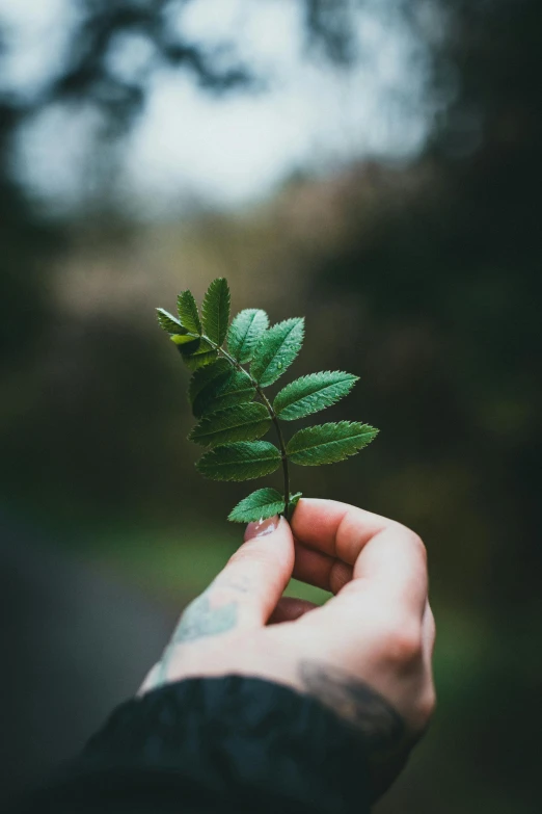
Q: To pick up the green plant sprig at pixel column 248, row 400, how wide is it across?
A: 2.9 inches
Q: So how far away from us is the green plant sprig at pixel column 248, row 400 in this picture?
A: 13.6 inches
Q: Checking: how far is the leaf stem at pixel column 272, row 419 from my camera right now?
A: 13.7 inches
